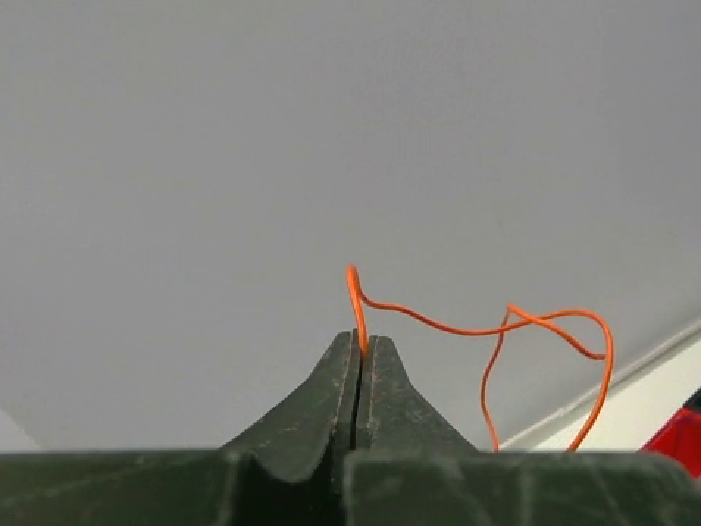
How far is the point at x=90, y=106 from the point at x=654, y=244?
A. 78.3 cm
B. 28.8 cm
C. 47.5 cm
A
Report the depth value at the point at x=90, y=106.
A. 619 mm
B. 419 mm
A
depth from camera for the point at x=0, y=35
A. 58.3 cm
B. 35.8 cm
A
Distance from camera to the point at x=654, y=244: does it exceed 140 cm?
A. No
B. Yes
A
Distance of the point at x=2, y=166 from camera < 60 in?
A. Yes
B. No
A
